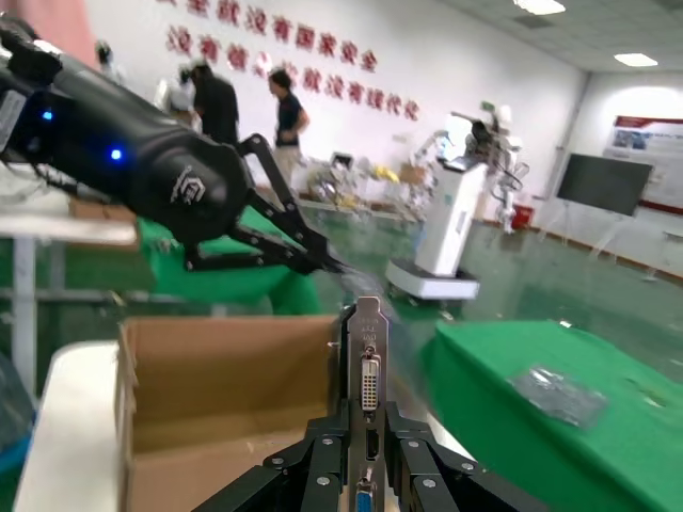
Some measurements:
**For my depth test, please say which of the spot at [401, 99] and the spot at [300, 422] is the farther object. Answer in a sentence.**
The spot at [401, 99] is deeper.

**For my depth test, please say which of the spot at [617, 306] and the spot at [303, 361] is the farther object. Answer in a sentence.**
The spot at [617, 306] is deeper.

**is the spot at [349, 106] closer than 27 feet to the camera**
Yes.

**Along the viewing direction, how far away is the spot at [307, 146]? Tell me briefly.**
18.7 feet.

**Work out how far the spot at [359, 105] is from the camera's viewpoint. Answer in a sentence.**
It's about 19.1 feet away.

